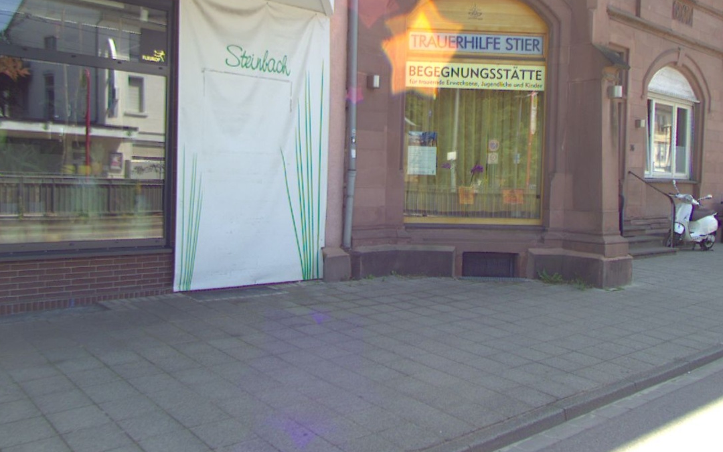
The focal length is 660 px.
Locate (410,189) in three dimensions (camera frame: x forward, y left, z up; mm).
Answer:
(10047, -738, 524)

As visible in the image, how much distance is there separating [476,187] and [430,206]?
783 mm

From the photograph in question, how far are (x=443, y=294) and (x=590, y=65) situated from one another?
12.6ft

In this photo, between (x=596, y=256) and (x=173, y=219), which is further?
(x=596, y=256)

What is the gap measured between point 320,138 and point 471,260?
9.29ft

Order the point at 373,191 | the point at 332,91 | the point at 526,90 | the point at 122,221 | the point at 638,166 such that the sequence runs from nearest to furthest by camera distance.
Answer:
the point at 122,221 → the point at 332,91 → the point at 373,191 → the point at 526,90 → the point at 638,166

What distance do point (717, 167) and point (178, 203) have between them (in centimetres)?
1441

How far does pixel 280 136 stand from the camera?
7961 millimetres

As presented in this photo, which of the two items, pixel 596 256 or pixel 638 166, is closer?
pixel 596 256

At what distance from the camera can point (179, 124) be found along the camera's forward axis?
277 inches

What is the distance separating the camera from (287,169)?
8.05 metres

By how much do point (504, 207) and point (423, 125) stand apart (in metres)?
1.75

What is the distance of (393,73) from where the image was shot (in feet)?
29.9

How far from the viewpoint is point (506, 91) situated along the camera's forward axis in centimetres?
1007

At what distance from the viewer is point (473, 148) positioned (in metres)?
10.0

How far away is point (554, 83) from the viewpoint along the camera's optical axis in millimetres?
9489

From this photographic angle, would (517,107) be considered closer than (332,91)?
No

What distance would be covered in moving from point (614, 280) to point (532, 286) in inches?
49.4

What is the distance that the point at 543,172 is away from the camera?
9717 millimetres

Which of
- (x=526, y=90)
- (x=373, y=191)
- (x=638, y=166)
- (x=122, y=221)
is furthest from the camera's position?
(x=638, y=166)

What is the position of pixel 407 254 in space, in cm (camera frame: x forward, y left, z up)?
(914, -62, -36)

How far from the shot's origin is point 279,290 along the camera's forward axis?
25.0ft

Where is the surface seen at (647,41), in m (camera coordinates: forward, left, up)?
(13.80, -5.87, 3.67)
